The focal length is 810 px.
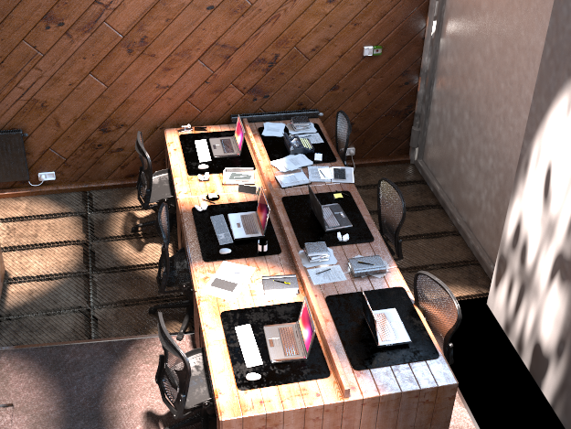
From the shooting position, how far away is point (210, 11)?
27.2 feet

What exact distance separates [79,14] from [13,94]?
1108 mm

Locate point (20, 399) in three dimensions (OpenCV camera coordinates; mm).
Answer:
(-2116, 1475, 6604)

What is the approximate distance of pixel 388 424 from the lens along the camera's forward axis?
5.96m

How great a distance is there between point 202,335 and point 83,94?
134 inches

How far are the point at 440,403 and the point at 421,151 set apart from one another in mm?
4286

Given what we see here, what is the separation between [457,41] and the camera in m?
8.38

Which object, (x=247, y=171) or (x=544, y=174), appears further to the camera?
(x=247, y=171)

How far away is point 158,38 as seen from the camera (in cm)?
834

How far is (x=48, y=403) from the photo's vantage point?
259 inches

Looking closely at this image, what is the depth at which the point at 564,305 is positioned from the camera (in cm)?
616

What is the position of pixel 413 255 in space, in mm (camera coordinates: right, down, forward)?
(1319, 423, 8315)

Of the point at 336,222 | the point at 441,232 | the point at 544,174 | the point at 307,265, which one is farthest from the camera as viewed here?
the point at 441,232

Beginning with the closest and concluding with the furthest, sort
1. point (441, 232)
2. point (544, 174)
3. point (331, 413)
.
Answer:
point (331, 413)
point (544, 174)
point (441, 232)

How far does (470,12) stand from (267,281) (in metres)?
3.52

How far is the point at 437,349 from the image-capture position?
6.13 m

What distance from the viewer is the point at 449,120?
877cm

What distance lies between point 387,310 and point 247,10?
368 cm

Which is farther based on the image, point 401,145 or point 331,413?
point 401,145

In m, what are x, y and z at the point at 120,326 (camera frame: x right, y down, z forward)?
(-1.48, 1.00, 7.33)

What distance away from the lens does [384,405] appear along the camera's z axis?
582cm

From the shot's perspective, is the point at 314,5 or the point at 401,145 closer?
the point at 314,5

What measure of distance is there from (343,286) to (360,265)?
0.27 meters
